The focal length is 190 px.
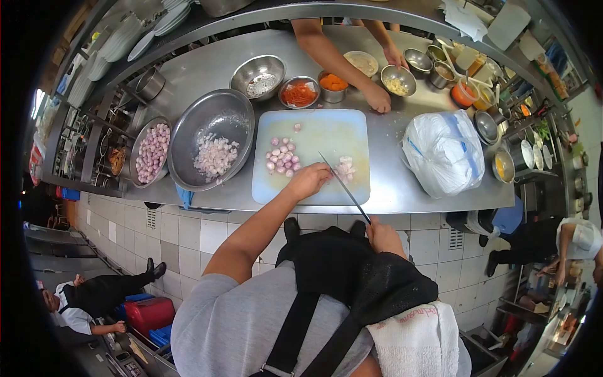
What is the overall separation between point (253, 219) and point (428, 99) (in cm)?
83.8

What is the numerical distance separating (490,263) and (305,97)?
7.530ft

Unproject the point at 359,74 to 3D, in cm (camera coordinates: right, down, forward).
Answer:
(13.7, -37.8, 57.2)

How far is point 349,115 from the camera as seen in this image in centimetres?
64.5

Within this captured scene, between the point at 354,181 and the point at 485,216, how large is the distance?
1.030m

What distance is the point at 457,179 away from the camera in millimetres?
468

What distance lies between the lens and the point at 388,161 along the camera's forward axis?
26.46 inches

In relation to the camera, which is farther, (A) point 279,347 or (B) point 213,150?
(B) point 213,150

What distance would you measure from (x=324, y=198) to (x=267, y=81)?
527 millimetres

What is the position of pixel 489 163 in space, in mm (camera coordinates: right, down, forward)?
(761, -98, 609)

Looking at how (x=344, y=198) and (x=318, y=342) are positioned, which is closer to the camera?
(x=318, y=342)

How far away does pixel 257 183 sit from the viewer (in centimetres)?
61.8

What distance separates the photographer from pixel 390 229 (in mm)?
464

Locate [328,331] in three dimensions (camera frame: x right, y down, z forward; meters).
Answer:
(0.009, 0.155, 0.162)

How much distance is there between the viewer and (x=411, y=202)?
2.080 ft

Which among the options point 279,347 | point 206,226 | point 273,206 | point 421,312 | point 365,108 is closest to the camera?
point 279,347

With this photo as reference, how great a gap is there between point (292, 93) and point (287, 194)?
40.8 centimetres

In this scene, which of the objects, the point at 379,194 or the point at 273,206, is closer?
the point at 273,206

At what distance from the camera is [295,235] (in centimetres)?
141.2

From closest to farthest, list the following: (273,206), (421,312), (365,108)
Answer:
(421,312), (273,206), (365,108)

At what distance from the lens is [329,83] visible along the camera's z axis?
2.094ft

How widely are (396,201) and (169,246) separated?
2013 mm

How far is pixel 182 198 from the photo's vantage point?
628 mm
